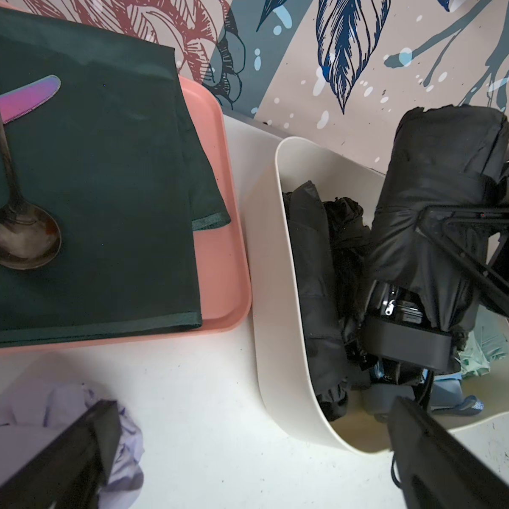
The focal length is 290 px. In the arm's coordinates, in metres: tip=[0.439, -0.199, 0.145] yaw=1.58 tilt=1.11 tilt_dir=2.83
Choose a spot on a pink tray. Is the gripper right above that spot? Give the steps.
Pink tray: pixel (224, 281)
Going straight down, the gripper lands at: (150, 422)
Gap right in the picture ≈ 0.045 m
Gap up in the picture ≈ 0.104 m
Picture right, in the arm's axes = (cos(yaw), sin(yaw)) = (cos(1.58), sin(1.58)) = (-0.009, 1.000)
Picture up, in the arm's axes = (-sin(yaw), cos(yaw)) = (-1.000, -0.009)
Move = gap right × picture right + gap up × picture up = 0.045 × (-0.009, 1.000) + 0.104 × (-1.000, -0.009) = (-0.104, 0.044) m
Target = tip + move = (0.439, -0.199) + (-0.104, 0.044) = (0.335, -0.155) m
Length of the move = √((-0.104)² + 0.044²) = 0.113 m
Lined up (within 0.02 m)? 0.113 ≥ 0.02, so no
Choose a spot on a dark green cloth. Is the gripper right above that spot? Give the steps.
Dark green cloth: pixel (111, 163)
Going straight down, the gripper lands at: (150, 422)
Gap right in the picture ≈ -0.067 m
Gap up in the picture ≈ 0.175 m
Picture right, in the arm's axes = (cos(yaw), sin(yaw)) = (cos(1.58), sin(1.58)) = (-0.009, 1.000)
Picture up, in the arm's axes = (-sin(yaw), cos(yaw)) = (-1.000, -0.009)
Move = gap right × picture right + gap up × picture up = -0.067 × (-0.009, 1.000) + 0.175 × (-1.000, -0.009) = (-0.174, -0.069) m
Target = tip + move = (0.439, -0.199) + (-0.174, -0.069) = (0.265, -0.268) m
Length of the move = √((-0.174)² + (-0.069)²) = 0.187 m
Lined up (within 0.02 m)? 0.187 ≥ 0.02, so no
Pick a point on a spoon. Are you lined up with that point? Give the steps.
Spoon: pixel (20, 230)
Going straight down, the gripper lands at: (150, 422)
Gap right in the picture ≈ -0.102 m
Gap up in the picture ≈ 0.096 m
Picture right, in the arm's axes = (cos(yaw), sin(yaw)) = (cos(1.58), sin(1.58)) = (-0.009, 1.000)
Picture up, in the arm's axes = (-sin(yaw), cos(yaw)) = (-1.000, -0.009)
Move = gap right × picture right + gap up × picture up = -0.102 × (-0.009, 1.000) + 0.096 × (-1.000, -0.009) = (-0.095, -0.103) m
Target = tip + move = (0.439, -0.199) + (-0.095, -0.103) = (0.344, -0.302) m
Length of the move = √((-0.095)² + (-0.103)²) = 0.140 m
Lined up (within 0.02 m)? 0.140 ≥ 0.02, so no
